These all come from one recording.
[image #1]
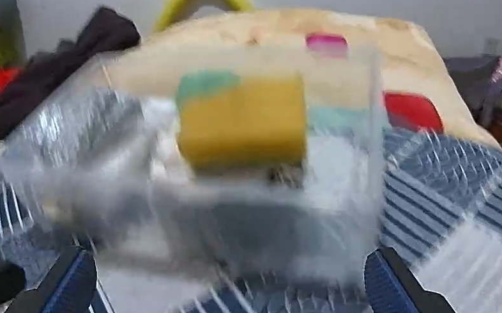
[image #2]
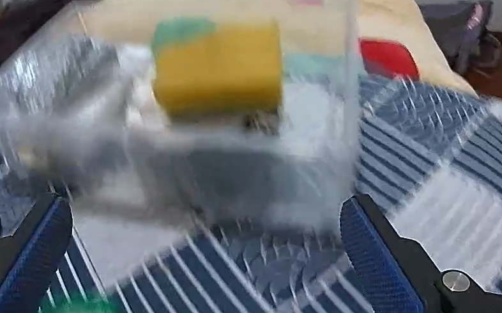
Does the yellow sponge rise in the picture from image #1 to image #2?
Yes.
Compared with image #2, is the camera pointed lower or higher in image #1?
Higher.
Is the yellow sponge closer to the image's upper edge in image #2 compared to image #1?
Yes.
